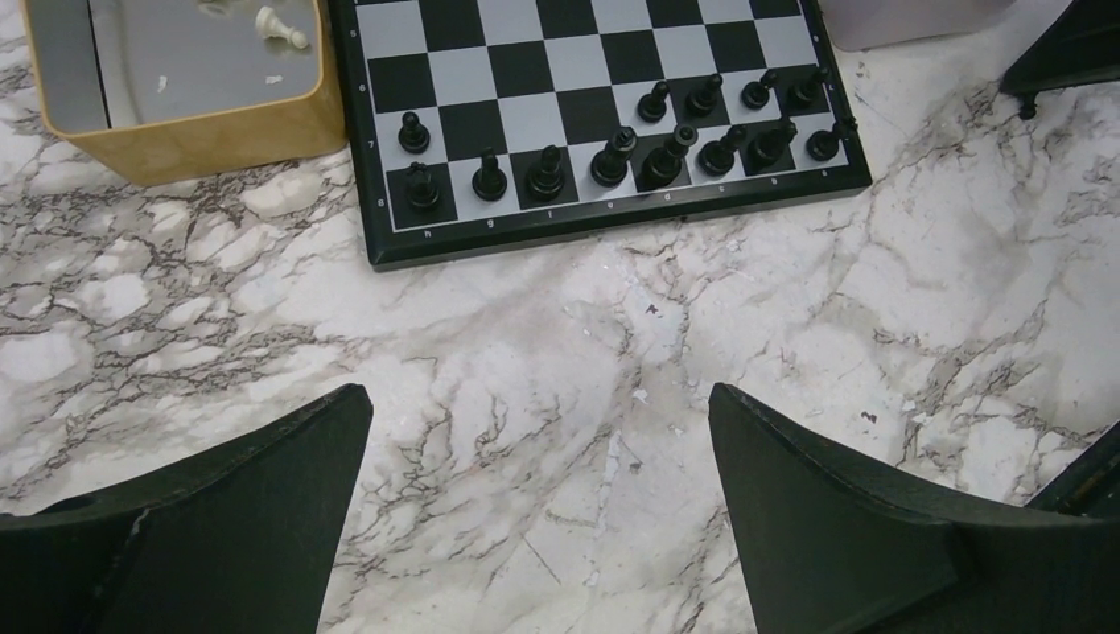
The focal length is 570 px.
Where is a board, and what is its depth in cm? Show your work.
Location: (523, 75)
Edge pixels: (350, 136), (834, 59)
Span in pixels = √((834 − 350)² + (136 − 59)²) = 490 px
Physical span ≈ 27.9 cm
Distance = focal length × physical span ÷ span in pixels = 570 × 27.9 ÷ 490 = 32.5 cm
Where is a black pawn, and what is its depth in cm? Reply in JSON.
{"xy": [414, 138], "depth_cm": 28.4}
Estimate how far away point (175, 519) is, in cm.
7.4
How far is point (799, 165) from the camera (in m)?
0.321
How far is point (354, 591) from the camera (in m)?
0.269
